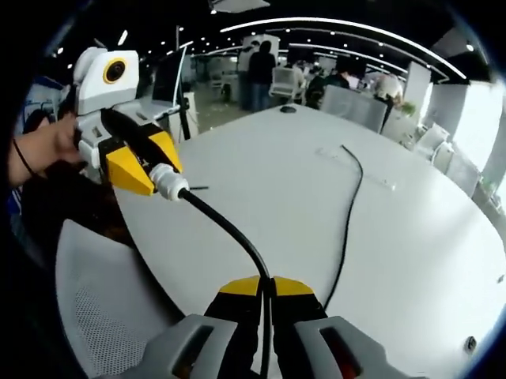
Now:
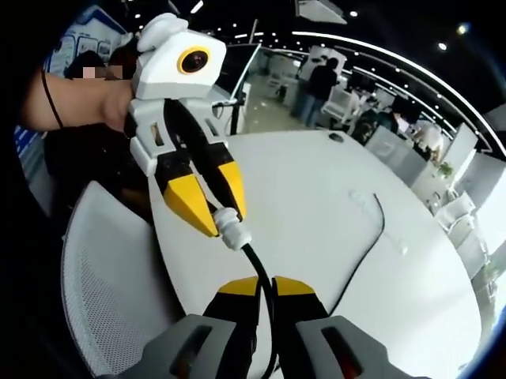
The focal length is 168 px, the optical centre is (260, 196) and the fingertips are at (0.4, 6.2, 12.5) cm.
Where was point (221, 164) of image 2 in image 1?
[151, 135]
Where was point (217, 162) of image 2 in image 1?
[147, 135]
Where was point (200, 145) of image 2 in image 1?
[132, 129]
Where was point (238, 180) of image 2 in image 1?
[169, 140]
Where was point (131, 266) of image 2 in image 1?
[124, 289]
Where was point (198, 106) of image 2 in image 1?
[129, 107]
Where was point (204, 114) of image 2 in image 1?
[134, 110]
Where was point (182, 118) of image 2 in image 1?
[117, 115]
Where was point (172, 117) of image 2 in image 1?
[108, 119]
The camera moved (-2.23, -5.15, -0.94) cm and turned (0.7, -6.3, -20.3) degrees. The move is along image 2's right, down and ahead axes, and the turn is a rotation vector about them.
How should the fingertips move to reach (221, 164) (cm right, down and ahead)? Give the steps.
In image 1: (151, 135)
Lens distortion: too large to triangulate
Estimated depth ≈ 13.2 cm
Right of the camera ≈ -3.2 cm
Down from the camera ≈ -2.6 cm
From the fingertips = (right, down, depth) - fingertips = (-3.2, -2.6, 13.2) - (0.4, 6.2, 12.5) = (-3.6, -8.8, 0.7) cm
Between the fingers? no
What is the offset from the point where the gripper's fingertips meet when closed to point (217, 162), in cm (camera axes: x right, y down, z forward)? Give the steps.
In image 1: (147, 135)
Lens distortion: too large to triangulate
Estimated depth ≈ 13.1 cm
Right of the camera ≈ -3.5 cm
Down from the camera ≈ -2.8 cm
From the fingertips = (right, down, depth) - fingertips = (-3.5, -2.8, 13.1) - (0.4, 6.2, 12.5) = (-3.9, -9.0, 0.6) cm
Between the fingers? no
